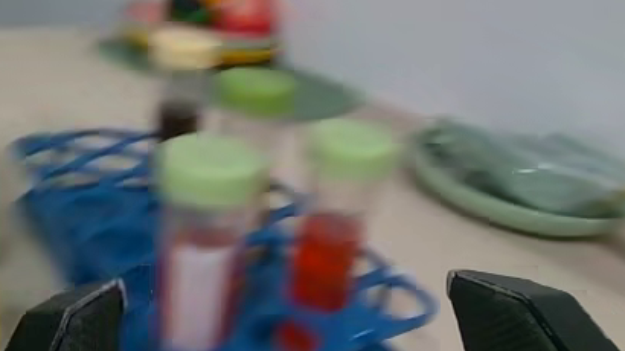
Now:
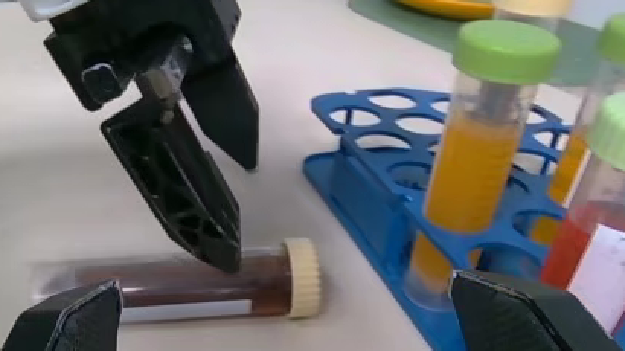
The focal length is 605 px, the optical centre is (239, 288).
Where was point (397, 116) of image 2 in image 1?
[93, 155]
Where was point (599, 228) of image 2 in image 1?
[178, 246]
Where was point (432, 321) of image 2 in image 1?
hidden
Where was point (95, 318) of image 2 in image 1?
on the gripper
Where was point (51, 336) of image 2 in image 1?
on the gripper
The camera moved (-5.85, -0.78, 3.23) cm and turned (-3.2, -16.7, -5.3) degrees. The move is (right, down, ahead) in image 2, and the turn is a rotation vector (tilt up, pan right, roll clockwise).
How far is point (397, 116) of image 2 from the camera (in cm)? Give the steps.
Match in image 1: (93, 155)
Lens distortion: small
With the camera's turn undone = (93, 155) rotated by (3.2, 16.7, 5.3) degrees = (285, 118)
Parallax in x = 285 - 397 = -112 px
Pixels from centre = 285 - 239 = 46 px
Depth = (focal length × move right - pixels from centre × move ahead) / parallax = (605 × (-5.85) - 46 × 3.23) / (-112) = (-3539.25 - 148.58) / (-112) = -3687.83 / (-112) = 32.9 cm
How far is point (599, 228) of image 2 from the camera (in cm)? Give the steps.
Match in image 1: (178, 246)
Lens distortion: small
With the camera's turn undone = (178, 246) rotated by (3.2, 16.7, 5.3) degrees = (362, 214)
Parallax in x = 362 - 599 = -237 px
Pixels from centre = 362 - 239 = 123 px
Depth = (focal length × move right - pixels from centre × move ahead) / parallax = (605 × (-5.85) - 123 × 3.23) / (-237) = (-3539.25 - 397.29) / (-237) = -3936.54 / (-237) = 16.6 cm
